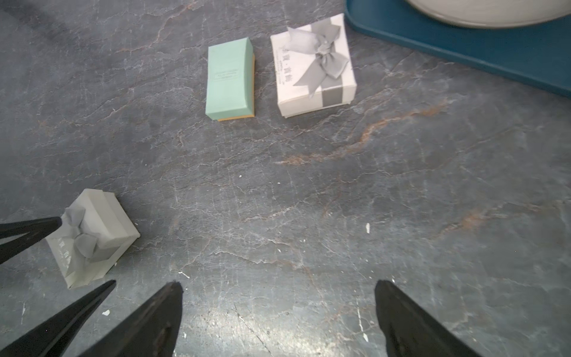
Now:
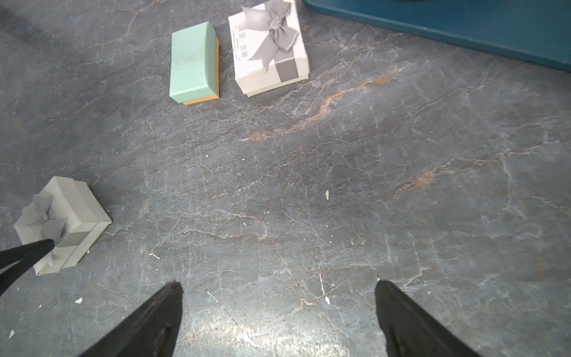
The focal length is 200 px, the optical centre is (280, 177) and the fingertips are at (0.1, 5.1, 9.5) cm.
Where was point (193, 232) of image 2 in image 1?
[225, 254]
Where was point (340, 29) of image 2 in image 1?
[386, 52]
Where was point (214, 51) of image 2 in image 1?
[251, 68]
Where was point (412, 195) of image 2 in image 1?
[460, 236]
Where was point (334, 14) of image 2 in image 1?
[380, 37]
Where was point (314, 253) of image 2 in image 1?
[353, 288]
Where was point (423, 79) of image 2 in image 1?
[475, 114]
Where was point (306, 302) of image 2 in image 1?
[343, 337]
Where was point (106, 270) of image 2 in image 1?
[134, 285]
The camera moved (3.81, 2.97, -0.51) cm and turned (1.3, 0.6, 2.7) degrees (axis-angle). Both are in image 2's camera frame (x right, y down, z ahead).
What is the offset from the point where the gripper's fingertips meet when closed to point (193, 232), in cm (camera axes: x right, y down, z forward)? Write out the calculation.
In image 1: (225, 254)
Lens distortion: small
With the camera's turn undone = (225, 254) rotated by (-1.3, -0.6, -2.7) degrees = (226, 262)
Shift in x = 226 - 193 = 33 px
Pixels from centre = 226 - 280 = -54 px
Depth = (focal length * move right - pixels from centre * move ahead) / shift = (200 * 3.81 - (-54) * (-0.51)) / 33 = (762 - 27.54) / 33 = 734.46 / 33 = 22.3 cm
Right of the camera ~ -9.6 cm
Down from the camera ~ 5.6 cm
Offset = (right, down, depth) - fingertips = (-9.6, 5.6, 22.3) - (0.1, 5.1, 9.5) = (-9.7, 0.5, 12.8) cm
Between the fingers? no
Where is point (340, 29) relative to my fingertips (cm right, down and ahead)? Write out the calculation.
In image 1: (386, 52)
Lens distortion: small
With the camera's turn undone = (386, 52) rotated by (-1.3, -0.6, -2.7) degrees = (376, 54)
Shift in x = 376 - 340 = 36 px
Pixels from centre = 376 - 280 = 96 px
Depth = (focal length * move right - pixels from centre * move ahead) / shift = (200 * 3.81 - 96 * (-0.51)) / 36 = (762 - (-48.96)) / 36 = 810.96 / 36 = 22.5 cm
Right of the camera ~ 6.9 cm
Down from the camera ~ -15.7 cm
Offset = (right, down, depth) - fingertips = (6.9, -15.7, 22.5) - (0.1, 5.1, 9.5) = (6.8, -20.8, 13.0) cm
Between the fingers? no
